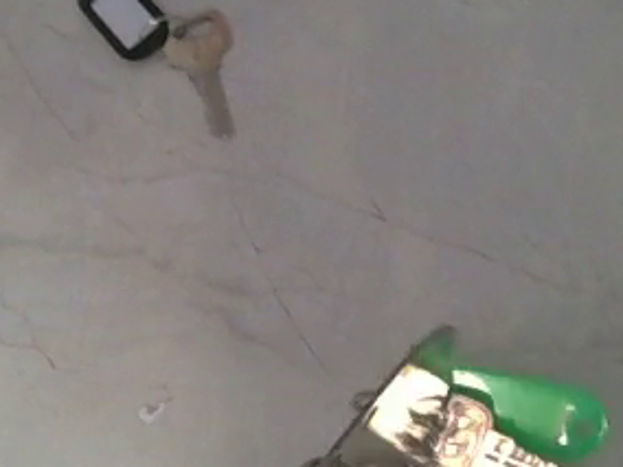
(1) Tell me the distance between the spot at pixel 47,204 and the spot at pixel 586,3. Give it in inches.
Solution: 7.4 inches
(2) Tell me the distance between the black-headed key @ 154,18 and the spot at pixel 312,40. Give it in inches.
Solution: 2.3 inches
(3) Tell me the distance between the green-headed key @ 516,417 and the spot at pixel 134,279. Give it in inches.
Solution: 5.0 inches
